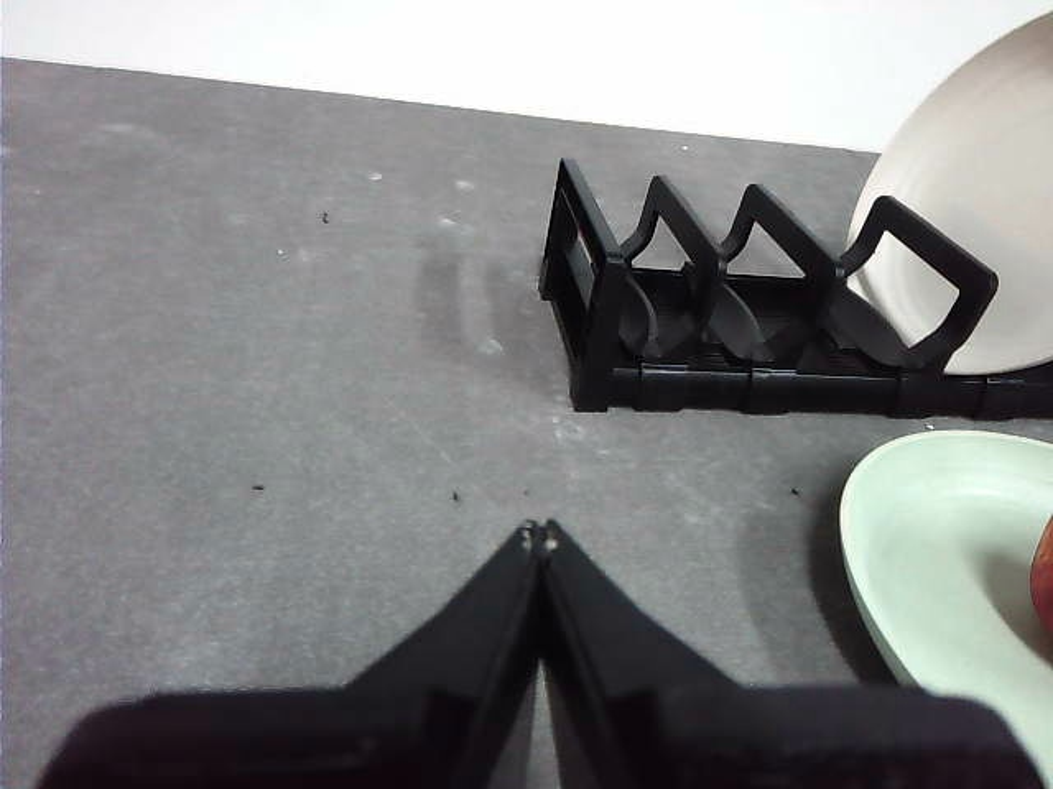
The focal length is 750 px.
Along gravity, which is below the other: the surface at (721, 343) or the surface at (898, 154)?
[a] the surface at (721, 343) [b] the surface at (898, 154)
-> [a]
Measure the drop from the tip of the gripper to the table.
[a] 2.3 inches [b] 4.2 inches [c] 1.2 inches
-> [b]
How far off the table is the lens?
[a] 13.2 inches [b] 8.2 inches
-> [b]
